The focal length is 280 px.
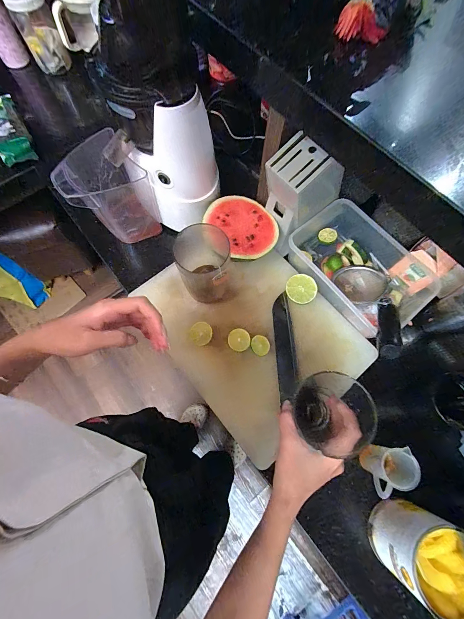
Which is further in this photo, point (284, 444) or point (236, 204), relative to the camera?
point (236, 204)

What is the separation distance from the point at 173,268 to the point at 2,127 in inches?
20.85

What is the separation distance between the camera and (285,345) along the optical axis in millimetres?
516

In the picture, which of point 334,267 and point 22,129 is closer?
point 334,267

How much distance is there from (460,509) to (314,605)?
1022 millimetres

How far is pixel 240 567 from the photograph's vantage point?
0.302m

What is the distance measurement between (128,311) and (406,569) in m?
0.465

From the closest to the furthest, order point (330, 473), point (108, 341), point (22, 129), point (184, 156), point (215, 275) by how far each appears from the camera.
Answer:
point (108, 341), point (330, 473), point (215, 275), point (184, 156), point (22, 129)

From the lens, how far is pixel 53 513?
188 mm

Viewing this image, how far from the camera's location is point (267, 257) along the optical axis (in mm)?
555

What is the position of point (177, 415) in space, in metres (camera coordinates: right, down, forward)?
(-0.240, 0.471, 1.222)

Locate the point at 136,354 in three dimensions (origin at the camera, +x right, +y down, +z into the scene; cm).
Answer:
(-46.5, 22.0, 133.5)

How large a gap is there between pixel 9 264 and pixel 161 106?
112.6 cm

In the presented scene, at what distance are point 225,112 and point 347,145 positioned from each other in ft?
1.298

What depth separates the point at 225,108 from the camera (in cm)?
69.7

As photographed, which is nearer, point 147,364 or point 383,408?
point 383,408

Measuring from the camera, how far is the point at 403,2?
1.224 feet

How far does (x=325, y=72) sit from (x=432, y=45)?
251 millimetres

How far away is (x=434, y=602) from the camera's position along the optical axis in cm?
32.9

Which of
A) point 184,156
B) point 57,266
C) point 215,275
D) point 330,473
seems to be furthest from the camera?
point 57,266

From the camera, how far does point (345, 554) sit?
2.206 feet

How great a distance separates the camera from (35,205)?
84.5cm

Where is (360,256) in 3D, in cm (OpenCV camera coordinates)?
(27.2, -11.2, 58.2)
